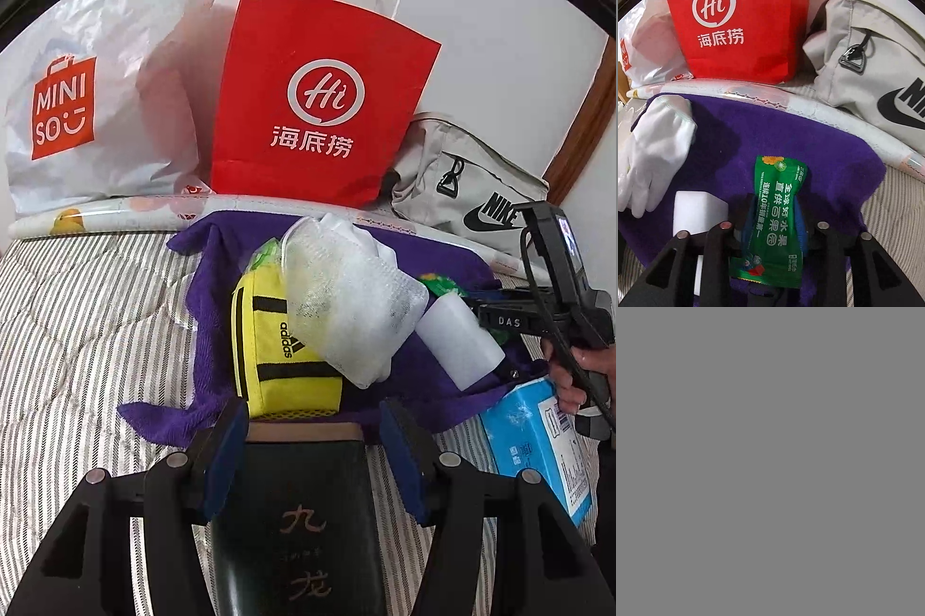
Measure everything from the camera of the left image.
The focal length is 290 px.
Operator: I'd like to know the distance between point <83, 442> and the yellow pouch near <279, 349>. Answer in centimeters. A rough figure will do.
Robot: 16
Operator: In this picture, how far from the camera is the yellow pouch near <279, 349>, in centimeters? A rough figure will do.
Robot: 18
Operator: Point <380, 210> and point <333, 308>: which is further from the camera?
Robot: point <380, 210>
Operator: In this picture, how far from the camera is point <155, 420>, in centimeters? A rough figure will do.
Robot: 14
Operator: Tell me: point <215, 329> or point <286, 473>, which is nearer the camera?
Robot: point <286, 473>
